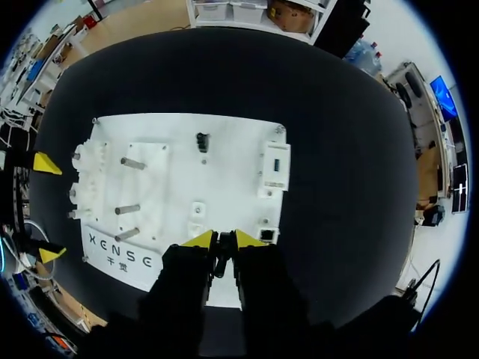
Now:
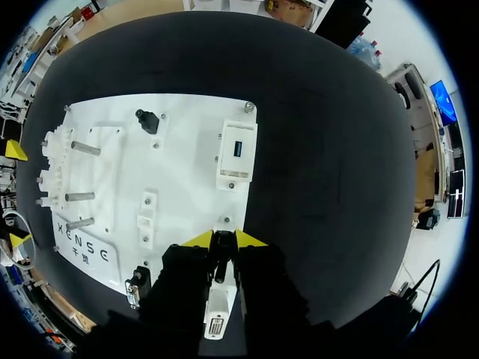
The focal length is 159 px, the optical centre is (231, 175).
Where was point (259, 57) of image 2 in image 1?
[282, 81]
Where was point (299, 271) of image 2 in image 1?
[320, 263]
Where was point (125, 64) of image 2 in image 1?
[157, 82]
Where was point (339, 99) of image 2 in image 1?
[349, 114]
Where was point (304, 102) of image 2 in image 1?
[321, 120]
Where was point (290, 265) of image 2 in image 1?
[314, 258]
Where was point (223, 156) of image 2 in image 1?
[266, 171]
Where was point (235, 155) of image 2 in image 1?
[275, 170]
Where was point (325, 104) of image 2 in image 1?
[337, 121]
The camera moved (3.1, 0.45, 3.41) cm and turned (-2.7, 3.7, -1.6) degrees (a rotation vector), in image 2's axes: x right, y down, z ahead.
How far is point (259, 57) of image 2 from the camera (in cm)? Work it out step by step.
In image 1: (282, 81)
Lens distortion: too large to triangulate
Estimated depth: about 16.5 cm
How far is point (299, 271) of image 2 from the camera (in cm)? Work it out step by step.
In image 1: (320, 263)
Lens distortion: too large to triangulate
Estimated depth: about 15.3 cm
